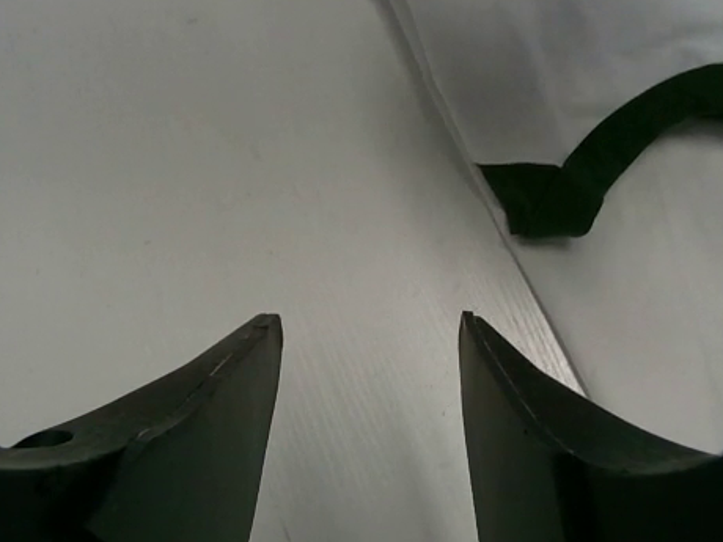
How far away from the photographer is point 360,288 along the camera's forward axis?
31.8cm

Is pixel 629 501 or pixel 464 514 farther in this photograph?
pixel 464 514

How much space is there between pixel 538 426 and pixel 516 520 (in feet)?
0.04

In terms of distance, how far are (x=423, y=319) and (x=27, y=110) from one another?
279 mm

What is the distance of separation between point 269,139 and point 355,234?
78 mm

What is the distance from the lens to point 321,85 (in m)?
0.35

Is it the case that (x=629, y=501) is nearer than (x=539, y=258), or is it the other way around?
(x=629, y=501)

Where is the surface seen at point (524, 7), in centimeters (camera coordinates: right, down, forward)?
(8.2, -13.3, 30.3)

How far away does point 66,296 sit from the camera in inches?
13.68

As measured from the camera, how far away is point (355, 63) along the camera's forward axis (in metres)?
0.35

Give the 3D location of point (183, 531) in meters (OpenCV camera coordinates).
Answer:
(-0.024, 0.035, 0.083)

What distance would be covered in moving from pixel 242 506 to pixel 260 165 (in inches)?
10.11

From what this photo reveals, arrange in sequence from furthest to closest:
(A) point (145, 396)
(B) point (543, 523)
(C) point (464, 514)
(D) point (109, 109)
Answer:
(D) point (109, 109), (C) point (464, 514), (A) point (145, 396), (B) point (543, 523)

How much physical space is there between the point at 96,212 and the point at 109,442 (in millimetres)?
312

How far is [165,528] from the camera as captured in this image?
0.252 feet

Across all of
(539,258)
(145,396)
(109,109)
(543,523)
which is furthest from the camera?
(109,109)

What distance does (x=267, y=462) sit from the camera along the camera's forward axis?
30.3cm

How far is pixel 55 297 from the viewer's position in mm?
348

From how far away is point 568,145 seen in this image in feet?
0.97

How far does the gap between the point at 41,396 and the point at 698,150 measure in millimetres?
367

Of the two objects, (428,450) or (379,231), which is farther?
(379,231)

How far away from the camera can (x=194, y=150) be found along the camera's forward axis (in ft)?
1.17

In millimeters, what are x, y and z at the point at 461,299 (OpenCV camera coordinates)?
(50, 14, 307)
